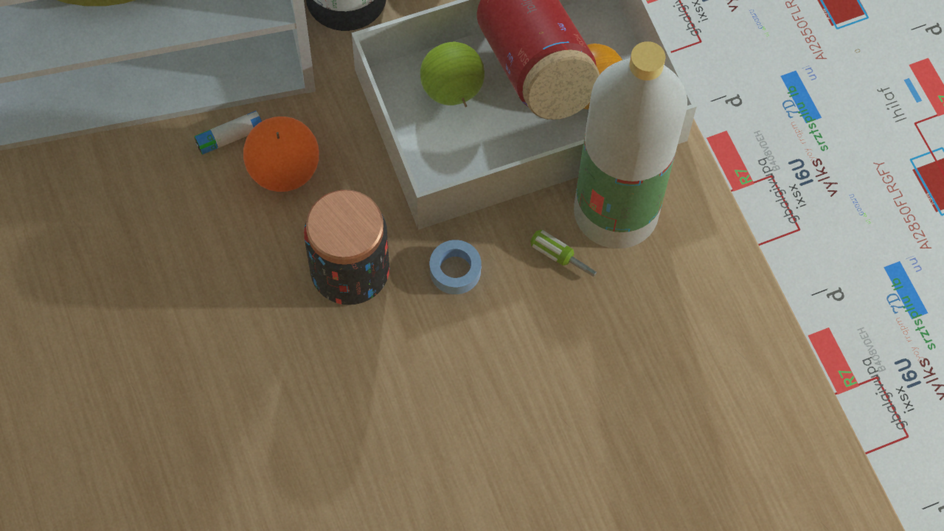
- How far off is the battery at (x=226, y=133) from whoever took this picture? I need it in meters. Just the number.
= 1.85
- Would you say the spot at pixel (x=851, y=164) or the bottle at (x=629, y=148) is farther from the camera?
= spot at pixel (x=851, y=164)
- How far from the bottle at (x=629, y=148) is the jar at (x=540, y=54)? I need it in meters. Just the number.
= 0.18
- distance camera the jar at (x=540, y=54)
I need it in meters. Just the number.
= 1.75
